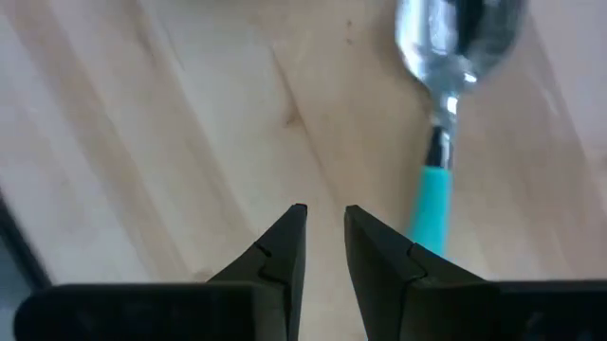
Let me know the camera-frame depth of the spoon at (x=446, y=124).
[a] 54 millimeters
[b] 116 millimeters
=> b
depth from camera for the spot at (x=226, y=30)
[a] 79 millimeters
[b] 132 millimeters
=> b
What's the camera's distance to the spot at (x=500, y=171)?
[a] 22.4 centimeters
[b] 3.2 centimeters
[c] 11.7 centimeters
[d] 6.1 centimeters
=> c
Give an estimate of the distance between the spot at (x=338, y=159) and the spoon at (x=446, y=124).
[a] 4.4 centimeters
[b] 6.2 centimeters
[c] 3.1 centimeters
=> a
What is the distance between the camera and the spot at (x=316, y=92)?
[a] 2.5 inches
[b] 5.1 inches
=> b
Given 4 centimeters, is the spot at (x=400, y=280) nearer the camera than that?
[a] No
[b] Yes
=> a
